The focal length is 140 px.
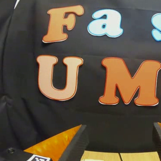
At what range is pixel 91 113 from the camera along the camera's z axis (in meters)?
0.827

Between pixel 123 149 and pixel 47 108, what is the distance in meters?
0.579

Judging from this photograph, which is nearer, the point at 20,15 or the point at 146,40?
the point at 146,40

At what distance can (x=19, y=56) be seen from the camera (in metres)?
0.946

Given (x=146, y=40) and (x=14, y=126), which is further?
(x=14, y=126)

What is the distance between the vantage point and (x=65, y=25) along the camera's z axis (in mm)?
870

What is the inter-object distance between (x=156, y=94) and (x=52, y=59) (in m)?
0.678

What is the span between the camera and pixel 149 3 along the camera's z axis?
2.413 feet

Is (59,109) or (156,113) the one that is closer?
(156,113)

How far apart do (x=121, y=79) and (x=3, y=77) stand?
834 mm

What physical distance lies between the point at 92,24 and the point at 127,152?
0.985 meters

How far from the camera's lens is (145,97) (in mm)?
732

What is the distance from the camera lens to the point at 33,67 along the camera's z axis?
3.044 feet

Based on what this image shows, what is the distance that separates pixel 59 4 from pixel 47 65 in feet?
1.749

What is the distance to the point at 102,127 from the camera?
0.814 meters

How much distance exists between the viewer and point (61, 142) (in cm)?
11.8

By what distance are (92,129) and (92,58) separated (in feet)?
1.653

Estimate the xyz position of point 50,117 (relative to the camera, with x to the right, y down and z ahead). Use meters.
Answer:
(-0.220, 0.292, 0.916)

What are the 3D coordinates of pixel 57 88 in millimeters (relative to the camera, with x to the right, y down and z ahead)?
(-149, 59, 878)

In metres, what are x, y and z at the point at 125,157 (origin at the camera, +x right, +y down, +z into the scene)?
(0.225, 0.528, 0.676)

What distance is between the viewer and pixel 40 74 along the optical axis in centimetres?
89.7
